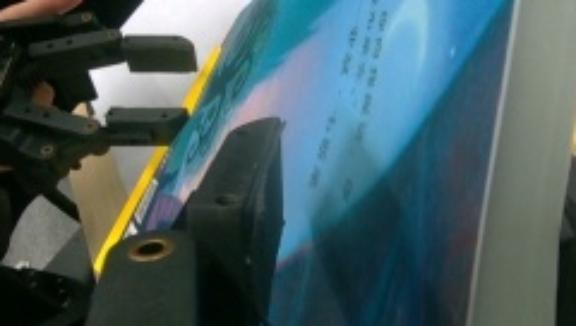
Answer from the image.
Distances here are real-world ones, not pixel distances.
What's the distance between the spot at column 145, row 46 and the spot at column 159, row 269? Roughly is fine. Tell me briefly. Around 10 in.
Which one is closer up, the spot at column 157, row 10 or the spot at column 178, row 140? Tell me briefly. The spot at column 178, row 140 is closer.
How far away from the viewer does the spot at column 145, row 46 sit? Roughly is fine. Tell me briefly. Looks like 12 in.
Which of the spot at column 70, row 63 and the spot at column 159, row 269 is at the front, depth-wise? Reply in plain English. The spot at column 159, row 269, by the look of it.
